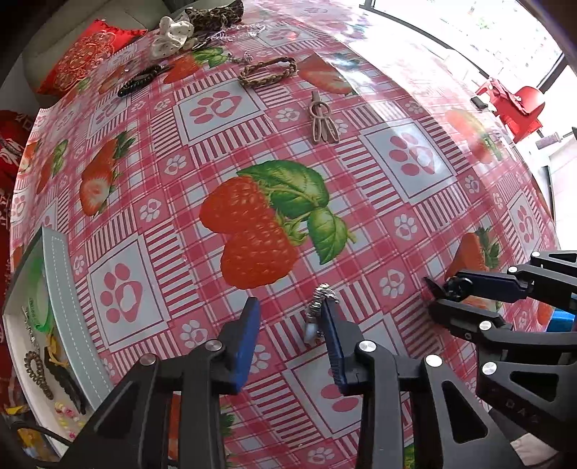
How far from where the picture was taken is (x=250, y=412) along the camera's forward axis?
0.368ft

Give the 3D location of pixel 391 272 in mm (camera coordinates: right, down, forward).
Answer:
(65, 17, 132)

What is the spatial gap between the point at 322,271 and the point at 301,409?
3.56 inches

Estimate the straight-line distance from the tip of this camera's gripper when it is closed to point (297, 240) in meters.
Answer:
0.04

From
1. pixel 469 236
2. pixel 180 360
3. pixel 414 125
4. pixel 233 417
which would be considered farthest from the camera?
pixel 414 125

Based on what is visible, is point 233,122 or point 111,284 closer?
point 111,284

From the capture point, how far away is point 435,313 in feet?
0.38

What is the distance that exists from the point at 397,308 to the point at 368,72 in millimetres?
237

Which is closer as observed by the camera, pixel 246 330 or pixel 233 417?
pixel 246 330

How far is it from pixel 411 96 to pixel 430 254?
0.17 metres

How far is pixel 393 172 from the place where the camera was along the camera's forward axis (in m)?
0.15

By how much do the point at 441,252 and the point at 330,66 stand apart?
212 mm

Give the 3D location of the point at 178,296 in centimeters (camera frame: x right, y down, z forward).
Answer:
(-7.2, 3.2, 12.8)

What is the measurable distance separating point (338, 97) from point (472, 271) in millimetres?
180

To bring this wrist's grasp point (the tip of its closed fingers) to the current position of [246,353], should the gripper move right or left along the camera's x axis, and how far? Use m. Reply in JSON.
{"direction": "left", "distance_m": 0.017}

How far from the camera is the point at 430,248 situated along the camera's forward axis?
0.446 ft

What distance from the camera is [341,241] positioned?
136 millimetres

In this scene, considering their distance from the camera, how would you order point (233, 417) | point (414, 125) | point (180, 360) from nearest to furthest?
point (180, 360) → point (233, 417) → point (414, 125)

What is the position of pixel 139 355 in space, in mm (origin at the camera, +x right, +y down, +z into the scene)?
(-108, 78, 117)

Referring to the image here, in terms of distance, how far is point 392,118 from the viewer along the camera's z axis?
161 mm

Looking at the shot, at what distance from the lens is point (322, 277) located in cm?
13.1

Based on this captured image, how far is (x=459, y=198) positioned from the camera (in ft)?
0.48

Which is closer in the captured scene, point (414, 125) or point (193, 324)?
point (193, 324)

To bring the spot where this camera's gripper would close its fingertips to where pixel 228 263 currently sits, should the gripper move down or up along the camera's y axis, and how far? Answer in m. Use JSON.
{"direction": "up", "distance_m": 0.025}

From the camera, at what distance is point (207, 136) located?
15.5 cm

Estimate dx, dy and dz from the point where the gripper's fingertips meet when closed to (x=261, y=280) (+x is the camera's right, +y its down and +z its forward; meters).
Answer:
(-0.017, -0.015, 0.000)

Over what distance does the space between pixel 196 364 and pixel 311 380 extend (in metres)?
0.08
